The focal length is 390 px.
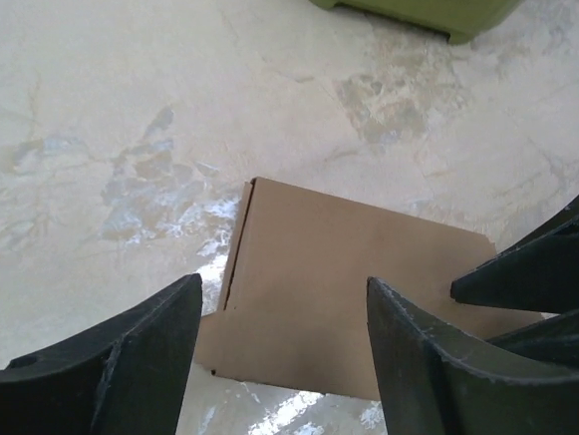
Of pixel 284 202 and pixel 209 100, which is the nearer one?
pixel 284 202

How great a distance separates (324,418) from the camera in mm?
272

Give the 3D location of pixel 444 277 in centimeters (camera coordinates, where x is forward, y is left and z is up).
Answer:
(27.0, -11.0, -4.3)

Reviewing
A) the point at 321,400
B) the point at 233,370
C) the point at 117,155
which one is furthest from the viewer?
the point at 117,155

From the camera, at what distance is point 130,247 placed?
0.920 ft

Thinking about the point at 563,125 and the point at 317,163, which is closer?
the point at 317,163

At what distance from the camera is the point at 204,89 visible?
0.330 meters

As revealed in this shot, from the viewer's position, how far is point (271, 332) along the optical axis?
0.560 feet

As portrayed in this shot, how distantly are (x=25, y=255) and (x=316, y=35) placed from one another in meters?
0.305

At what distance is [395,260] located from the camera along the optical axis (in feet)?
0.886

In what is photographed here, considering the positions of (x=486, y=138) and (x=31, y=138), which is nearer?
(x=31, y=138)

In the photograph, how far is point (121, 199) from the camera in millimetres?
290

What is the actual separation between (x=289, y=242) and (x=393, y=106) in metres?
0.189

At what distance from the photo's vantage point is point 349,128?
1.143 feet

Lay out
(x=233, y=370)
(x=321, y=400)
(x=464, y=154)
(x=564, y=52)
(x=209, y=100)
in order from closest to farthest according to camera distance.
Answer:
(x=233, y=370) → (x=321, y=400) → (x=209, y=100) → (x=464, y=154) → (x=564, y=52)

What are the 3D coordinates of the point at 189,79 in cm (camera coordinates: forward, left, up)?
(33.0, 8.4, 11.6)

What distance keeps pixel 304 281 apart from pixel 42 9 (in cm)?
30.6

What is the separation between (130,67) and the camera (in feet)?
1.058

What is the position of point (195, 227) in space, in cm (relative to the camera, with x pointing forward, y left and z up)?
(29.4, 7.0, -0.8)

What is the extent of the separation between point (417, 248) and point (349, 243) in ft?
0.174

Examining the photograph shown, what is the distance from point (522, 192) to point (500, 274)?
208 millimetres

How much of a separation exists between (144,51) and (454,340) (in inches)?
13.23

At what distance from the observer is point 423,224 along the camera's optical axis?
11.78 inches
